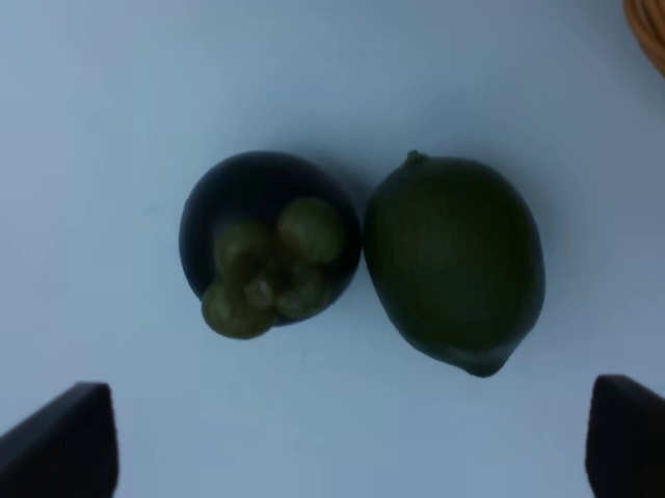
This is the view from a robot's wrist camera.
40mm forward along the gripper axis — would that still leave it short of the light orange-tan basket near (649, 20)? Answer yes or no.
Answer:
yes
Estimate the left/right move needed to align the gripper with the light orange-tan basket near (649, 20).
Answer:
Maybe 0.087m right.
